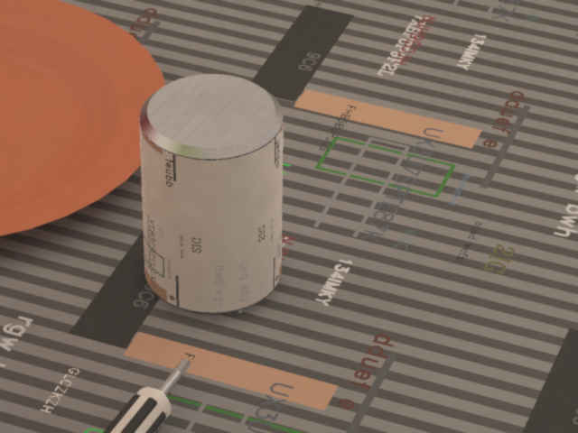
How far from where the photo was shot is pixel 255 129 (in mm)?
1139

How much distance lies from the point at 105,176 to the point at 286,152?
0.11m

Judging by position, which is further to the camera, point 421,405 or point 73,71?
point 73,71

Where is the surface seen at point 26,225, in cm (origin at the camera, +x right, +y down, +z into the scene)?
(-14.3, 0.5, 122.4)

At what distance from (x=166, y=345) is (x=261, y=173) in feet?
0.35

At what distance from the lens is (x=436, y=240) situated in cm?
124.6

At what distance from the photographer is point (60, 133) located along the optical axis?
131.6 centimetres

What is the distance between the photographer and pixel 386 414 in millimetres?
1134

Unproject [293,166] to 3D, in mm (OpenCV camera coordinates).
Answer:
(2, -29, 1299)

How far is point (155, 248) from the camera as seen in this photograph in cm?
117.9

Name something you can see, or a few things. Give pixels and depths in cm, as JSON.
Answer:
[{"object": "can", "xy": [211, 193], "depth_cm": 113.9}]

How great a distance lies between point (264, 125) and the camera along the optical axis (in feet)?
3.75

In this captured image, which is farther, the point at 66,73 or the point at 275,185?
the point at 66,73

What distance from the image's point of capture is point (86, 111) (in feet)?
4.36

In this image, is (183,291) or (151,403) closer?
(151,403)

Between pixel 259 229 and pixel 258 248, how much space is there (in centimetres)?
1.2

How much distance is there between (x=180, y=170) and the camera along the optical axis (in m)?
1.13

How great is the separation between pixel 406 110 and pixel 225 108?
21.8 centimetres
